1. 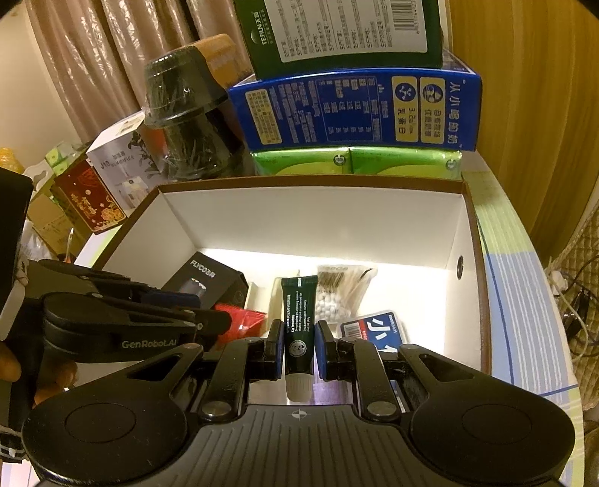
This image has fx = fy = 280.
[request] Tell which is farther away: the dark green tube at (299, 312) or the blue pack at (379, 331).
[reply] The blue pack.
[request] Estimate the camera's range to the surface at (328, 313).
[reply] Approximately 24.3 cm.
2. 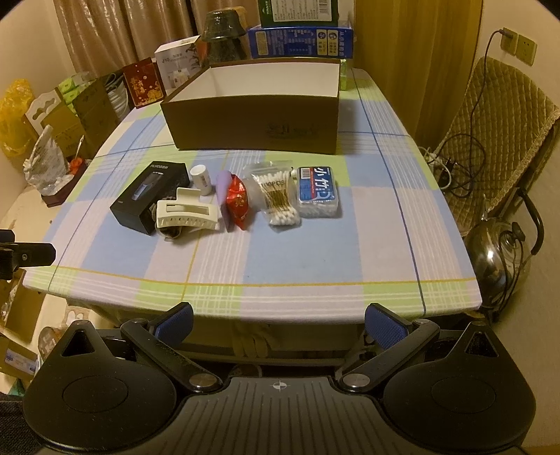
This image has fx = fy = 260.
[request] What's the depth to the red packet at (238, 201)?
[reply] Approximately 34.5 cm.
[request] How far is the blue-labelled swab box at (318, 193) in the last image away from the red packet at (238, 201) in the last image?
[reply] Approximately 11.2 cm.
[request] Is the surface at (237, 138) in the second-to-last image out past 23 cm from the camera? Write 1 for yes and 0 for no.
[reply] 1
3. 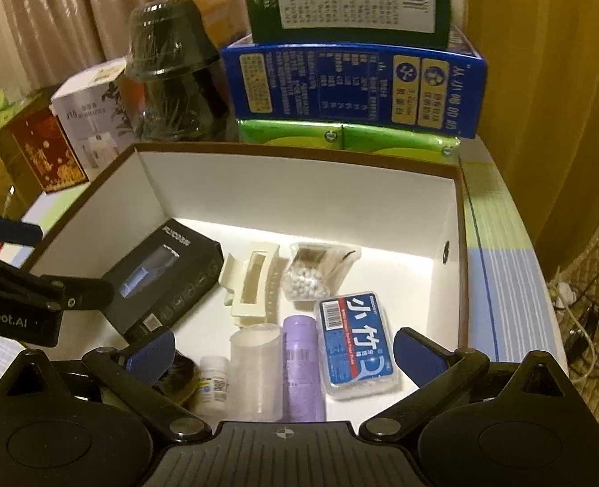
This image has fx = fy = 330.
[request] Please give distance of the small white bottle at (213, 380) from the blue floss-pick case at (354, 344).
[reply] Approximately 11.5 cm.
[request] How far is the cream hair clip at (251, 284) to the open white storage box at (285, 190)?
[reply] Approximately 9.8 cm.
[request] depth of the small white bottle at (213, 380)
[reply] Approximately 24.5 cm.
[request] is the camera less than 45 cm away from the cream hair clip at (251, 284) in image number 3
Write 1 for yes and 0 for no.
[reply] 1
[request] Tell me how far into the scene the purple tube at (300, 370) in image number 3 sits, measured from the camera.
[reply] Approximately 24.8 cm.
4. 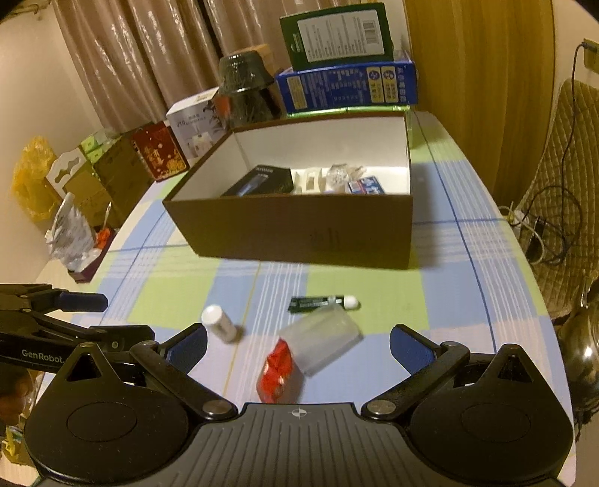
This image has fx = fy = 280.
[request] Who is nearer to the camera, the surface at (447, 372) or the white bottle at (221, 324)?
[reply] The surface at (447, 372).
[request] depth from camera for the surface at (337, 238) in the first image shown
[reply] Approximately 29.6 cm.
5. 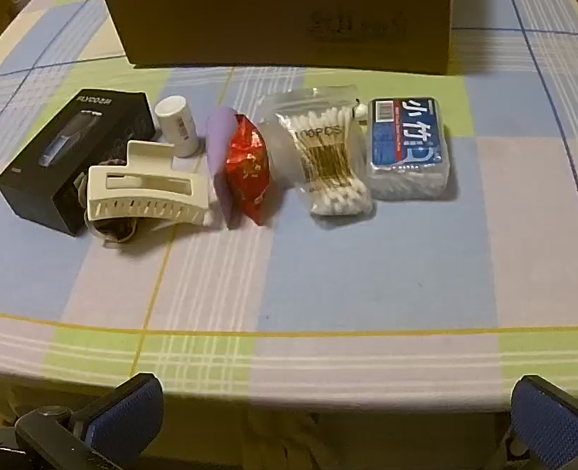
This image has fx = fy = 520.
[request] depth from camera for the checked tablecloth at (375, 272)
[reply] Approximately 33.8 cm.
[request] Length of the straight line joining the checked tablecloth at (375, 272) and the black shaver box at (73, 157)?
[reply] Approximately 25.1 cm.
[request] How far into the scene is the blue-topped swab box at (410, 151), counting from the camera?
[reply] Approximately 35.9 cm.
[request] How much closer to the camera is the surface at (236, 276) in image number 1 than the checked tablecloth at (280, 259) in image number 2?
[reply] 5.2 cm.
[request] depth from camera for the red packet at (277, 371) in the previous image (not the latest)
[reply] Approximately 25.3 cm.
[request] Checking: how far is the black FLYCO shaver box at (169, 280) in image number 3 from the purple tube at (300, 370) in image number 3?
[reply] Approximately 14.6 cm.
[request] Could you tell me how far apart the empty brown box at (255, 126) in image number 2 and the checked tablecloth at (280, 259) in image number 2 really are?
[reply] Approximately 26.0 cm.
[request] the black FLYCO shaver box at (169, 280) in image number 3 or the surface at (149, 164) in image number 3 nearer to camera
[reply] The black FLYCO shaver box at (169, 280) in image number 3.
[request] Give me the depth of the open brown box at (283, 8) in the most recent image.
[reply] Approximately 45.0 cm.
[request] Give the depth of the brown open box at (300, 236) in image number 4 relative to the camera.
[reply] Approximately 34.8 cm.
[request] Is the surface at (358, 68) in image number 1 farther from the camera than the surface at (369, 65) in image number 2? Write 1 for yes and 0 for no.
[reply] 0
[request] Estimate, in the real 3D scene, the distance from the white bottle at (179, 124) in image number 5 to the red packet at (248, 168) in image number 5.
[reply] Approximately 9.5 cm.
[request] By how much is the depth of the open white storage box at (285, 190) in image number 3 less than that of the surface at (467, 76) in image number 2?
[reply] 35.7 cm.
